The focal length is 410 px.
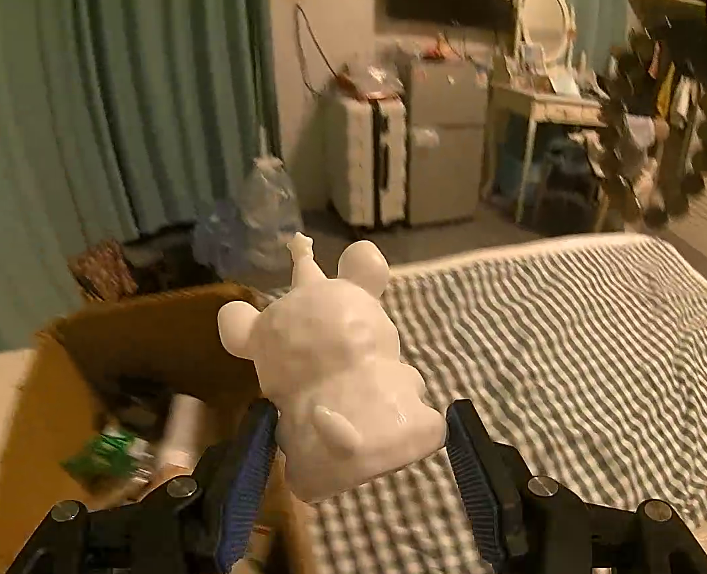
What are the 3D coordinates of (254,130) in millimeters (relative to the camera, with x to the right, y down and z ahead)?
(-481, -761, 1858)

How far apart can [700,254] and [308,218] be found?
7.403 feet

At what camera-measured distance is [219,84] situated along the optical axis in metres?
1.695

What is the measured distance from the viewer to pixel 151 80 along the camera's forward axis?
157.6 centimetres

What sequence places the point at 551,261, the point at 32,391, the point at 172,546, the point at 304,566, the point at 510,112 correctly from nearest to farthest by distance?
1. the point at 172,546
2. the point at 304,566
3. the point at 32,391
4. the point at 551,261
5. the point at 510,112

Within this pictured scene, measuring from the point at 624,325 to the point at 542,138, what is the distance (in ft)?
5.170

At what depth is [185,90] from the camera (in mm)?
1669

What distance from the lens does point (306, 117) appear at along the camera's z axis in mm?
1877

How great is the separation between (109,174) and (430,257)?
1567 mm

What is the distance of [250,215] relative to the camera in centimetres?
156.9

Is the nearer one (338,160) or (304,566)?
(304,566)

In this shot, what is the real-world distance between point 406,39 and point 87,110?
5.101ft

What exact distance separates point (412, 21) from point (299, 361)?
209.0cm

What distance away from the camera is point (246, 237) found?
161.2 cm

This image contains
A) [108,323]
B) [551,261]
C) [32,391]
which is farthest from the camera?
[551,261]

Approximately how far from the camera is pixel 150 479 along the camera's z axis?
0.301 metres

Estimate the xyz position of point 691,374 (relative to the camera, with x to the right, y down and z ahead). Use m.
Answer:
(0.458, 0.112, 0.408)

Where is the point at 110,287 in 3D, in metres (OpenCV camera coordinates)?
(-0.959, -0.005, 1.420)

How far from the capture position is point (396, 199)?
1818 millimetres

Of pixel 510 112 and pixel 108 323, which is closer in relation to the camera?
pixel 108 323

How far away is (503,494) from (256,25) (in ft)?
6.596

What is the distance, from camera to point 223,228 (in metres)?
1.586
